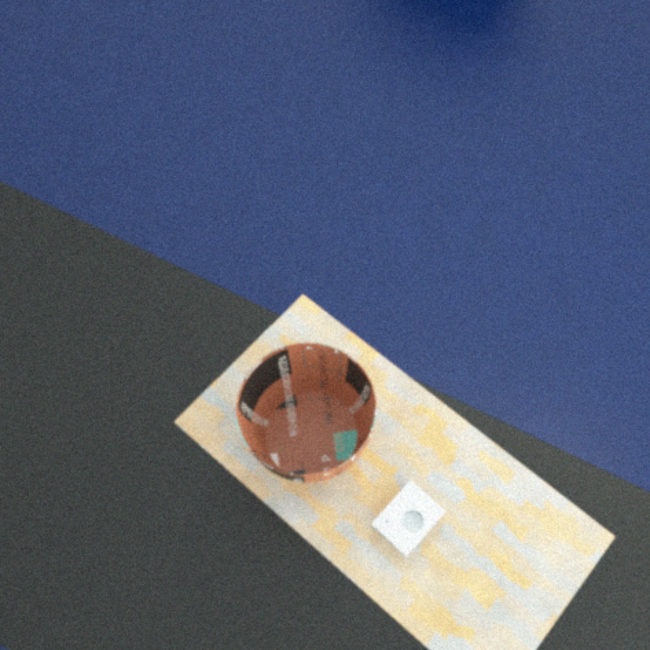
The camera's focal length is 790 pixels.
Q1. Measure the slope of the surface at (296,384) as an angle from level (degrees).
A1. about 70°

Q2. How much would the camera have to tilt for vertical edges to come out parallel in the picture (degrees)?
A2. about 64°

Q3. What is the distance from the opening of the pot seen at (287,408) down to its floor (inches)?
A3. about 4.9 inches

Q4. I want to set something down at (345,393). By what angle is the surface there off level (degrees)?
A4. about 70°

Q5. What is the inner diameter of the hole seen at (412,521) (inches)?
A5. about 1.3 inches

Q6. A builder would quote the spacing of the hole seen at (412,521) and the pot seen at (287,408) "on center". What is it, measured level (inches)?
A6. about 8.0 inches

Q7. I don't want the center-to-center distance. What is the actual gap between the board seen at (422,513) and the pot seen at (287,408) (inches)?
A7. about 3.1 inches

